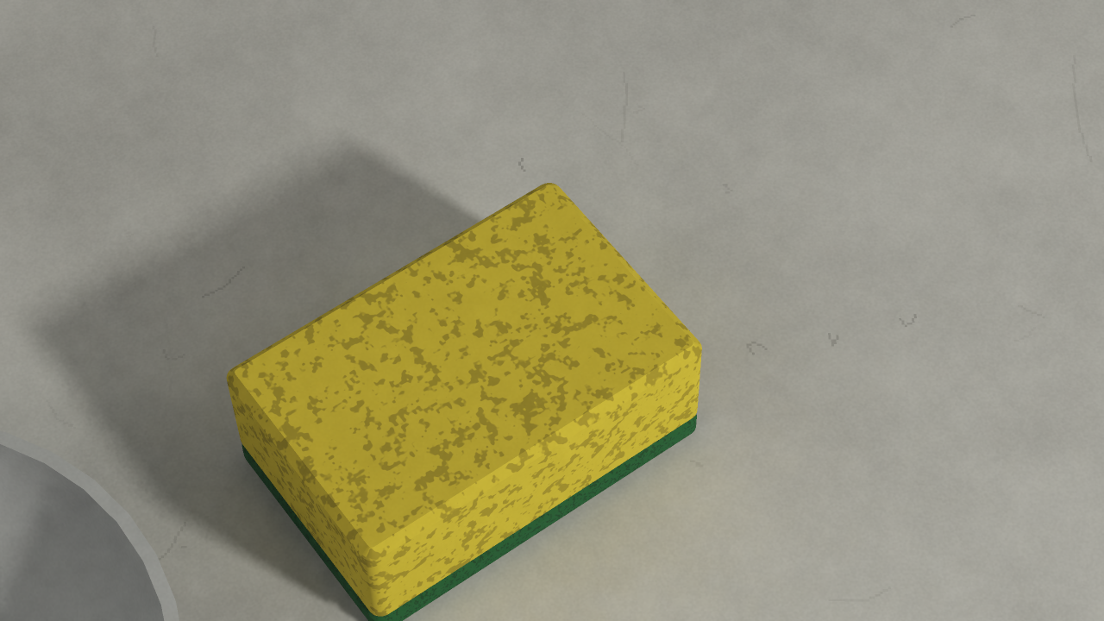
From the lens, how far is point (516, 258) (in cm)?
54.1

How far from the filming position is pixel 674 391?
53.4cm

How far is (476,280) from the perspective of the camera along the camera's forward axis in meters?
0.538

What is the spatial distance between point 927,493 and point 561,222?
0.333ft

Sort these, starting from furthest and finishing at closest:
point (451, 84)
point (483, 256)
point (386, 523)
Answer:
1. point (451, 84)
2. point (483, 256)
3. point (386, 523)

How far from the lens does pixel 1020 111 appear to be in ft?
1.990

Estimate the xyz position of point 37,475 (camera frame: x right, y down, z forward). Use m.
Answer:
(-0.108, 0.035, 0.518)

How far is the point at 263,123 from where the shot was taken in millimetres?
607

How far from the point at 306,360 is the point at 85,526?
0.190 feet

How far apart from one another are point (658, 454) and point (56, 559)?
0.440ft

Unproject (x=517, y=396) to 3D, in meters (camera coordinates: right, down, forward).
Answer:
(-0.007, 0.018, 0.521)

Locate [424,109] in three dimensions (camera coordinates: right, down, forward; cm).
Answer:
(-3.1, -5.0, 60.9)

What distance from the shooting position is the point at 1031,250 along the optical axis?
0.584 meters

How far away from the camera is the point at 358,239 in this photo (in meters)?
0.587

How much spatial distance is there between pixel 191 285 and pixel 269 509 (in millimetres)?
64

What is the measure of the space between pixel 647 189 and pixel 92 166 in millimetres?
135

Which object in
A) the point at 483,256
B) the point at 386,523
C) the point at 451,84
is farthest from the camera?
the point at 451,84

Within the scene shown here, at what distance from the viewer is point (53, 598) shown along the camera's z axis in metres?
0.524

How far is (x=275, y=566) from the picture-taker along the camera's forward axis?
54.0 centimetres

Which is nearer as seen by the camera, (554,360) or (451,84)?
(554,360)

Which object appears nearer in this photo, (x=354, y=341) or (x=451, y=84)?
(x=354, y=341)

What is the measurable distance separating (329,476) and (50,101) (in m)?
0.154
